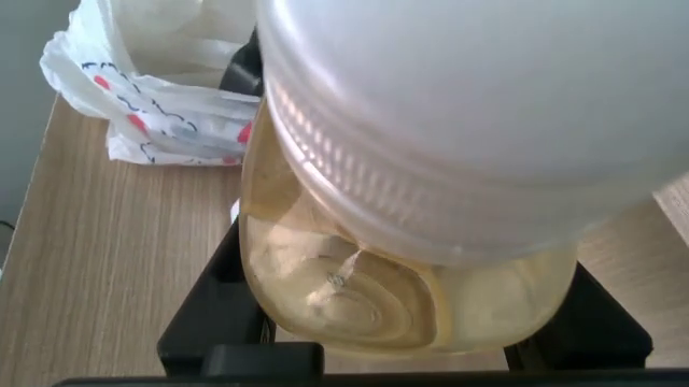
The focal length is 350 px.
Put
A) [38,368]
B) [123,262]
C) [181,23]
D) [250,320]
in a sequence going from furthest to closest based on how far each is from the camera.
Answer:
1. [181,23]
2. [123,262]
3. [38,368]
4. [250,320]

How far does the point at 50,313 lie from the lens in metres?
0.216

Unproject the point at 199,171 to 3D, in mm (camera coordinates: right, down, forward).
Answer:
(-131, -18, 319)

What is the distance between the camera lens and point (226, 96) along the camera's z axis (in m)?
0.276

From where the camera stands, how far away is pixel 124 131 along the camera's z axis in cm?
28.6

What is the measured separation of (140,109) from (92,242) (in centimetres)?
10.6

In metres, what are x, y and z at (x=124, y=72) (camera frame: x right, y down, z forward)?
(-0.160, -0.087, 0.255)

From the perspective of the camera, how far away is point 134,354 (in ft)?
0.745

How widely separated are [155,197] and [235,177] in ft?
0.239

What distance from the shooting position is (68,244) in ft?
0.783

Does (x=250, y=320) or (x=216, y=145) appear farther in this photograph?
(x=216, y=145)

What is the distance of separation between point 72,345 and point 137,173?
0.132 m

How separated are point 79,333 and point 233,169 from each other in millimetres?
174

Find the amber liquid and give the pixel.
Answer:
(409, 281)

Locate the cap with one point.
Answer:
[473,108]

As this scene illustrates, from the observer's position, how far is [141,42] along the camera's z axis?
13.09 inches

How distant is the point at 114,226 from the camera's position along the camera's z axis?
26.0cm

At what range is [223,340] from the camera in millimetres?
68

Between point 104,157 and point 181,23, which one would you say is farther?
point 181,23
